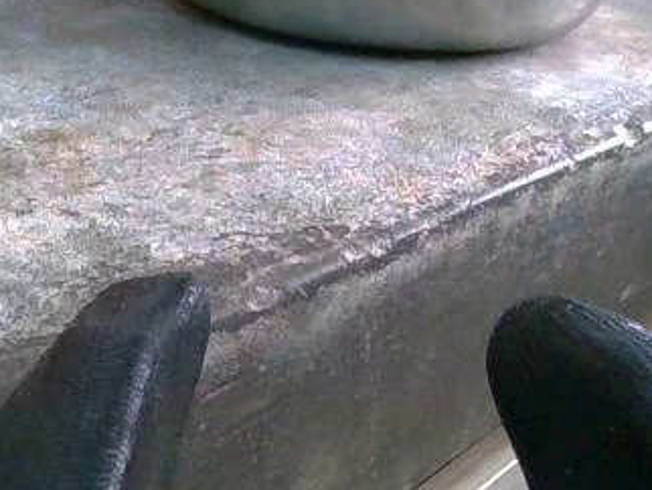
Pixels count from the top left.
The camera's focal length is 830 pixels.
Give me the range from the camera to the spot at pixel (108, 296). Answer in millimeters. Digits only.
103
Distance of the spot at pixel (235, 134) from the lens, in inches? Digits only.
6.9
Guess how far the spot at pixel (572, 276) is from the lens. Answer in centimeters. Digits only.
20.5
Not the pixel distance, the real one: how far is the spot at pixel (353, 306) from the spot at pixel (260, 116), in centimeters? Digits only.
6.2
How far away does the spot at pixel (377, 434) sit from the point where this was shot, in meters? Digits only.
0.170
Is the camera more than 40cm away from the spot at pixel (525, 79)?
no
